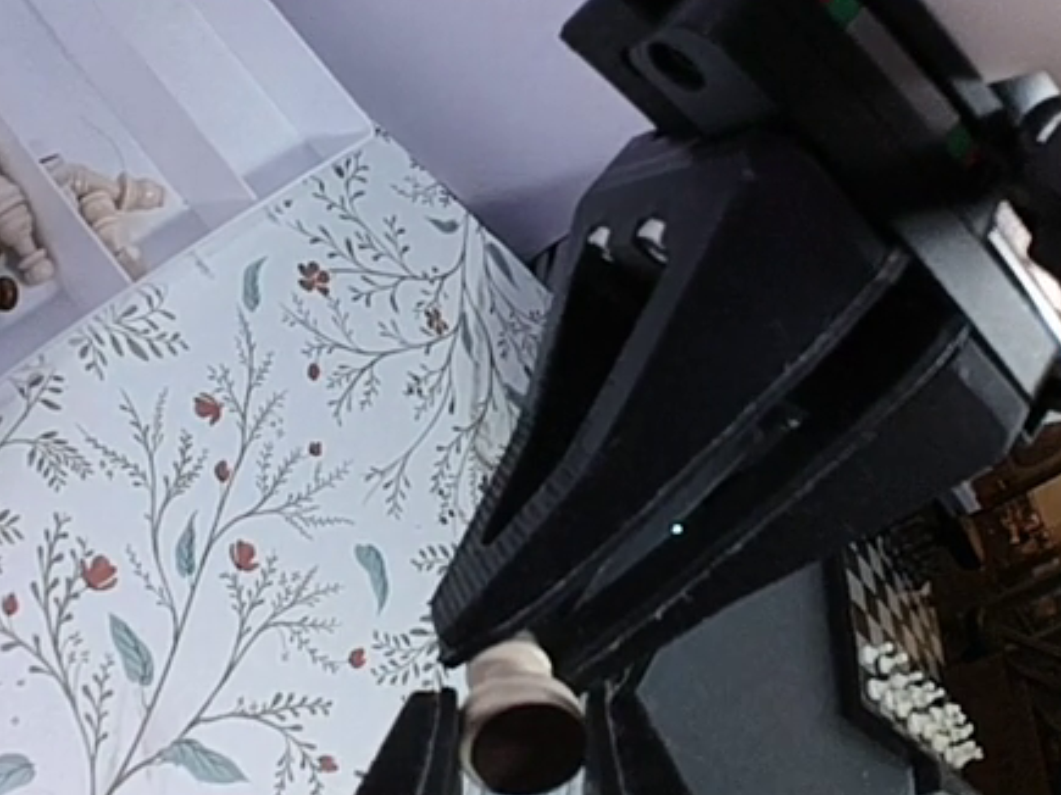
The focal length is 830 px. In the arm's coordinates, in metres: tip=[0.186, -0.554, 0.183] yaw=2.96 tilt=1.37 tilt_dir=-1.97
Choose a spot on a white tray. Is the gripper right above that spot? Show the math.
White tray: pixel (69, 8)
Going straight down, the gripper lands at: (522, 722)
Gap right in the image: about -0.129 m
Gap up in the image: about 0.295 m
Image right, in the arm's axes = (cos(yaw), sin(yaw)) = (cos(2.96), sin(2.96)) = (-0.984, 0.181)
Image up, in the arm's axes = (-sin(yaw), cos(yaw)) = (-0.181, -0.984)
Move = gap right * image right + gap up * image up = -0.129 * (-0.984, 0.181) + 0.295 * (-0.181, -0.984) = (0.074, -0.314) m
Goal = tip + move = (0.186, -0.554) + (0.074, -0.314) = (0.260, -0.868) m
Distance to move = sqrt(0.074^2 + (-0.314)^2) = 0.323 m
Lined up (within 0.02 m)? 0.323 >= 0.02, so no
